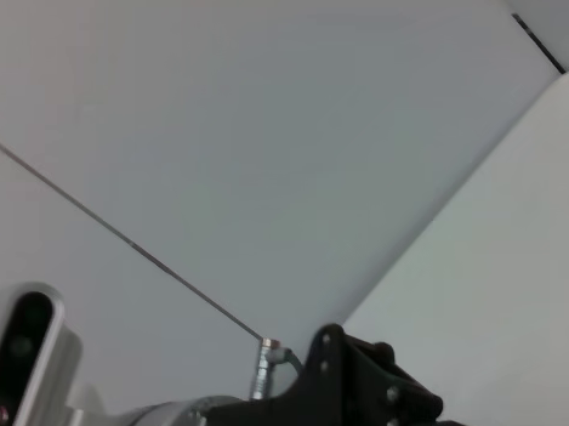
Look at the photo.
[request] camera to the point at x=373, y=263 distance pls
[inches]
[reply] Depth: 29.6in.
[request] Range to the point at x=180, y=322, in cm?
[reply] Its depth is about 70.7cm.
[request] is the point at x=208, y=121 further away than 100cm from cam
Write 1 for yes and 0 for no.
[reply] 0
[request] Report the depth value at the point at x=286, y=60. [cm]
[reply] Roughly 66.1cm from the viewpoint.
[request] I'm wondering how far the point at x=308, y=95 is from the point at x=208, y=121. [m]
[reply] Around 0.096m.
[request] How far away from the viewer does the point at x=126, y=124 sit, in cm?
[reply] 63.9cm from the camera.
